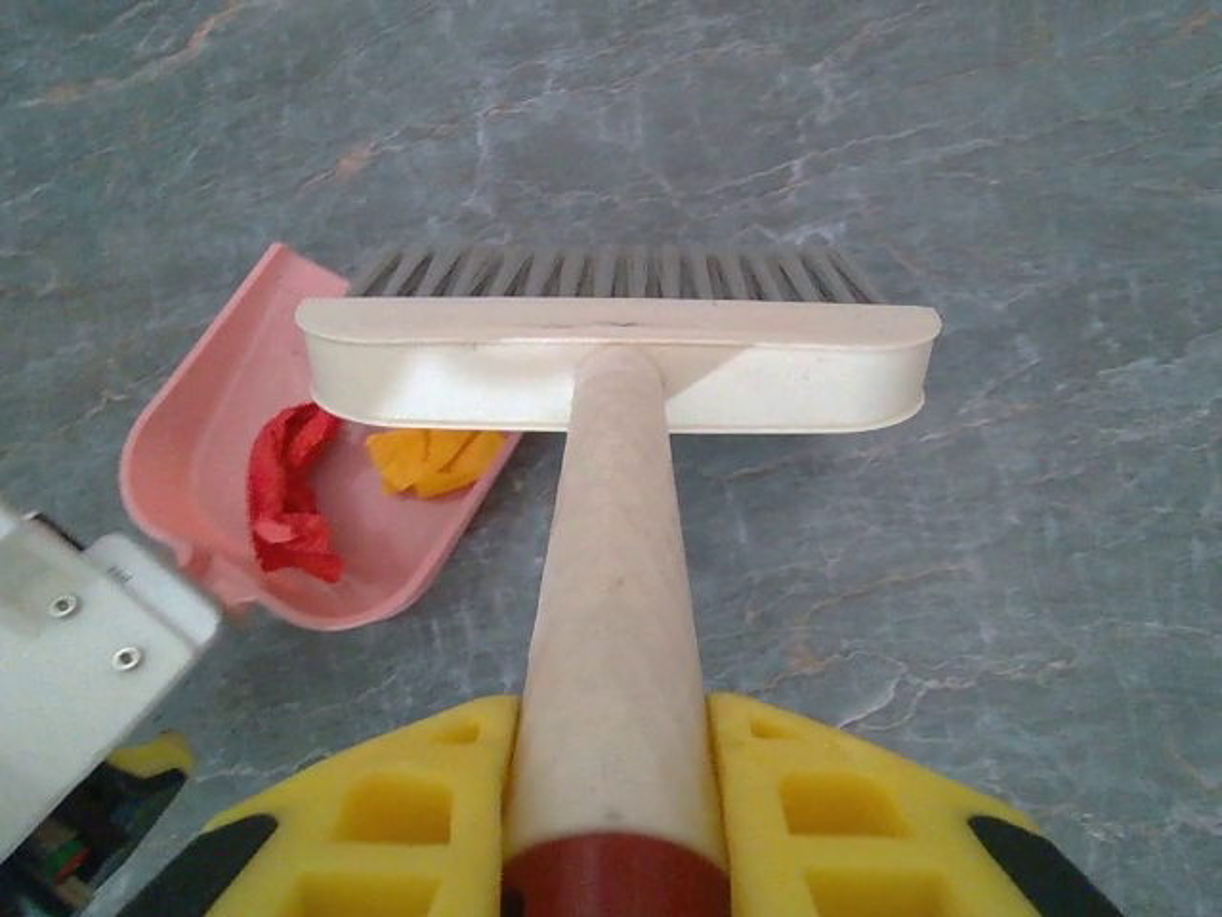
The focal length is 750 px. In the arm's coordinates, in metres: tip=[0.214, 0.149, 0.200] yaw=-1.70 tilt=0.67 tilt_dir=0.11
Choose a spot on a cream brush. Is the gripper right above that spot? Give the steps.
Cream brush: at (611, 365)
Going straight down, the gripper lands at: (621, 733)
Gap right in the picture ≈ -0.011 m
Gap up in the picture ≈ 0.065 m
Picture right, in the arm's axes = (cos(yaw), sin(yaw)) = (cos(-1.70), sin(-1.70)) = (-0.129, -0.992)
Picture up, in the arm's axes = (-sin(yaw), cos(yaw)) = (0.992, -0.129)
Move = gap right × picture right + gap up × picture up = -0.011 × (-0.129, -0.992) + 0.065 × (0.992, -0.129) = (0.066, 0.003) m
Goal = tip + move = (0.214, 0.149) + (0.066, 0.003) = (0.280, 0.152) m
Distance to move = √(0.066² + 0.003²) = 0.066 m
Lined up (within 0.02 m)? 0.066 ≥ 0.02, so no
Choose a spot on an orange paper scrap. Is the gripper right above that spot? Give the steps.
Orange paper scrap: at (430, 461)
Going straight down, the gripper lands at: (621, 733)
Gap right in the picture ≈ -0.105 m
Gap up in the picture ≈ 0.069 m
Picture right, in the arm's axes = (cos(yaw), sin(yaw)) = (cos(-1.70), sin(-1.70)) = (-0.129, -0.992)
Picture up, in the arm's axes = (-sin(yaw), cos(yaw)) = (0.992, -0.129)
Move = gap right × picture right + gap up × picture up = -0.105 × (-0.129, -0.992) + 0.069 × (0.992, -0.129) = (0.082, 0.095) m
Goal = tip + move = (0.214, 0.149) + (0.082, 0.095) = (0.296, 0.244) m
Distance to move = √(0.082² + 0.095²) = 0.125 m
Lined up (within 0.02 m)? 0.125 ≥ 0.02, so no
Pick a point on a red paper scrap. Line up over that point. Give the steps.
Red paper scrap: at (293, 493)
Going straight down, the gripper lands at: (621, 733)
Gap right in the picture ≈ -0.160 m
Gap up in the picture ≈ 0.057 m
Picture right, in the arm's axes = (cos(yaw), sin(yaw)) = (cos(-1.70), sin(-1.70)) = (-0.129, -0.992)
Picture up, in the arm's axes = (-sin(yaw), cos(yaw)) = (0.992, -0.129)
Move = gap right × picture right + gap up × picture up = -0.160 × (-0.129, -0.992) + 0.057 × (0.992, -0.129) = (0.077, 0.151) m
Goal = tip + move = (0.214, 0.149) + (0.077, 0.151) = (0.291, 0.300) m
Distance to move = √(0.077² + 0.151²) = 0.169 m
Lined up already (within 0.02 m)? 0.169 ≥ 0.02, so no
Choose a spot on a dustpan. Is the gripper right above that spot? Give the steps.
Dustpan: at (193, 449)
Going straight down, the gripper lands at: (621, 733)
Gap right in the picture ≈ -0.217 m
Gap up in the picture ≈ 0.080 m
Picture right, in the arm's axes = (cos(yaw), sin(yaw)) = (cos(-1.70), sin(-1.70)) = (-0.129, -0.992)
Picture up, in the arm's axes = (-sin(yaw), cos(yaw)) = (0.992, -0.129)
Move = gap right × picture right + gap up × picture up = -0.217 × (-0.129, -0.992) + 0.080 × (0.992, -0.129) = (0.107, 0.205) m
Goal = tip + move = (0.214, 0.149) + (0.107, 0.205) = (0.321, 0.354) m
Distance to move = √(0.107² + 0.205²) = 0.231 m
Lined up (within 0.02 m)? 0.231 ≥ 0.02, so no
